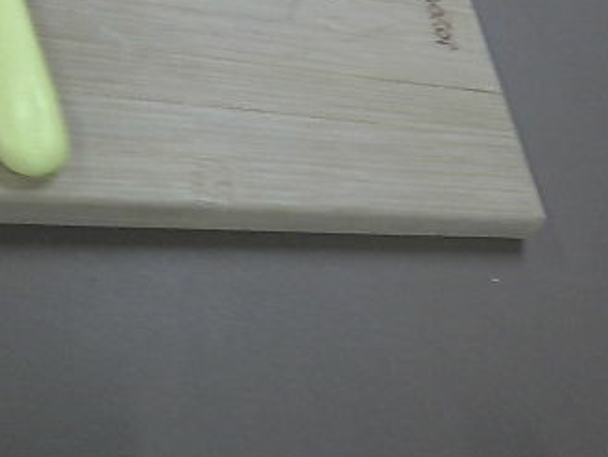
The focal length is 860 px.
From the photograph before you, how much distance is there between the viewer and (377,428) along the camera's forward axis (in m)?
0.298

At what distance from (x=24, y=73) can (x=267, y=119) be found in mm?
87

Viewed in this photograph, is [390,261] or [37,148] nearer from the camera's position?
[37,148]

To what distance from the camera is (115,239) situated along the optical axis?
11.40 inches

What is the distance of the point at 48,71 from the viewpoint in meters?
0.288

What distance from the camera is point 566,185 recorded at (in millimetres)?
392

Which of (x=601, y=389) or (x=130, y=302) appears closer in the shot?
(x=130, y=302)

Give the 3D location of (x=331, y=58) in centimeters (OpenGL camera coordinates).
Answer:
(1.1, 6.9, -34.5)

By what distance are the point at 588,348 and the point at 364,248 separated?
104 millimetres

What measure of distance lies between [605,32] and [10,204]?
1.105 ft

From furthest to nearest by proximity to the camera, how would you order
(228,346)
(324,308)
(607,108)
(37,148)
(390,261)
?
1. (607,108)
2. (390,261)
3. (324,308)
4. (228,346)
5. (37,148)

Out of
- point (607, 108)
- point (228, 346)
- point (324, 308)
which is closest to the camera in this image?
point (228, 346)

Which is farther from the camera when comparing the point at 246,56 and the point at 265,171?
the point at 246,56

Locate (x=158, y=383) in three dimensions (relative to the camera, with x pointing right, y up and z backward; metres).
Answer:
(-0.045, -0.048, -0.274)

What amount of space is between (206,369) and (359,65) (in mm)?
141

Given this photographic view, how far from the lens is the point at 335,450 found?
0.288m

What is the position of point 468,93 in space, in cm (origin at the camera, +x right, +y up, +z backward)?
(7.1, 5.9, -36.8)

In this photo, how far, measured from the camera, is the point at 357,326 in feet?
1.025

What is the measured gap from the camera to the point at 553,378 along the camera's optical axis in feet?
1.108

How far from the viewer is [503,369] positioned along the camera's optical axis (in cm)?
33.0

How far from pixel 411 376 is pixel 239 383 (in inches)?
2.58

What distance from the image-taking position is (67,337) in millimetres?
269

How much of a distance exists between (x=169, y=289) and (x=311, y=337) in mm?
52
